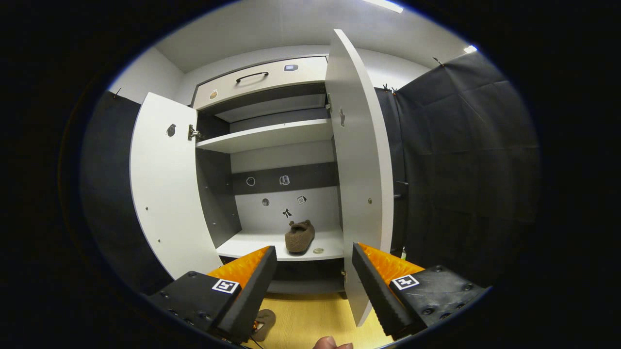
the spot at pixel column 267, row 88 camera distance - 39.0 cm
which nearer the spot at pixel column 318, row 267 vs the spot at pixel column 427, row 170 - the spot at pixel column 318, row 267
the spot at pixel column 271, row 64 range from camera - 37.9 cm
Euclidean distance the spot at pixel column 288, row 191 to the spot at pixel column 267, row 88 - 49.0 cm
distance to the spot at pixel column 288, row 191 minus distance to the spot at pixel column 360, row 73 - 55.7 cm
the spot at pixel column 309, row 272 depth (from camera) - 57.4 cm
